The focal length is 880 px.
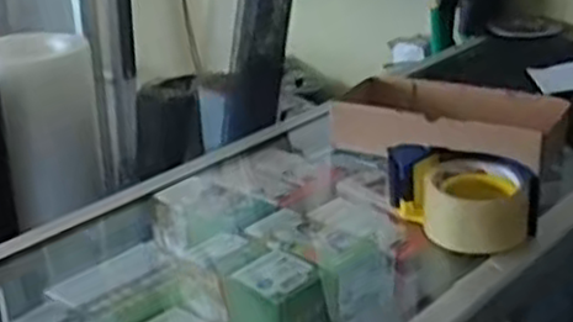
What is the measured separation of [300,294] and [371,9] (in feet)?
3.56

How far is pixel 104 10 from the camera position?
2210 mm

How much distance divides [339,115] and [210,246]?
0.26 metres

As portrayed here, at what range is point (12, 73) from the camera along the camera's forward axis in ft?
5.83

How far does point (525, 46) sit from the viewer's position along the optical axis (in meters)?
1.54

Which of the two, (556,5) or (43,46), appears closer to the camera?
(556,5)

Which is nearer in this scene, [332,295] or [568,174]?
[332,295]

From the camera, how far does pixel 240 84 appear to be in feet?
4.11

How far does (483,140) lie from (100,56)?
1480 millimetres

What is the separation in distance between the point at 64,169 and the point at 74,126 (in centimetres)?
9.4

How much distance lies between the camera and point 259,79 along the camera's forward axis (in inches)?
49.22

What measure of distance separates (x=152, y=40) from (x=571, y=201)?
1.58 m

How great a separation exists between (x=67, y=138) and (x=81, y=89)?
11.1 cm

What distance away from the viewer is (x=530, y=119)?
40.28 inches

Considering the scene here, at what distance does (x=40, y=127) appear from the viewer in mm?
1812

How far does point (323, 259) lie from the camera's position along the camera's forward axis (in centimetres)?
79.0

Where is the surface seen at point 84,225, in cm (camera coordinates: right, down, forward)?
(-21.7, 6.9, 93.9)

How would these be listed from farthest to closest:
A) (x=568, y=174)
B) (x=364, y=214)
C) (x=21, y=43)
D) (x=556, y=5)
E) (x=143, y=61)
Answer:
1. (x=143, y=61)
2. (x=21, y=43)
3. (x=556, y=5)
4. (x=568, y=174)
5. (x=364, y=214)

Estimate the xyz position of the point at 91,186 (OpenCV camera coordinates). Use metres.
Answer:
(-0.420, 0.056, 1.886)

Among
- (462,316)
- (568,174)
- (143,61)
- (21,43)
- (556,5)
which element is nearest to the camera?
(462,316)

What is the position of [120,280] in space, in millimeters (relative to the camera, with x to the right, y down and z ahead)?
(-170, 122, 893)

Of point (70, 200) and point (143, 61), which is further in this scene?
point (143, 61)

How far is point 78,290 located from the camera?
86.8cm
